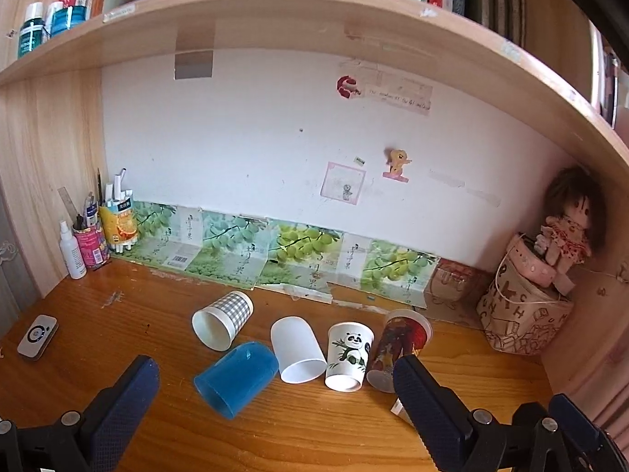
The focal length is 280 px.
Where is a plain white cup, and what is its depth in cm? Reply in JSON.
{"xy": [297, 350], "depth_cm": 37.5}
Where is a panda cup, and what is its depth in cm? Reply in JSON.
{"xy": [347, 355], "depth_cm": 36.7}
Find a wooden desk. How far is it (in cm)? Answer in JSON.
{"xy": [273, 464], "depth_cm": 29.0}
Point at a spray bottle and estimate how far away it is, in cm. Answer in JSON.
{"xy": [72, 250], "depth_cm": 47.9}
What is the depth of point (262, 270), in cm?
59.4
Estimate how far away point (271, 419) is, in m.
0.341
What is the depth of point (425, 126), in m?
0.388
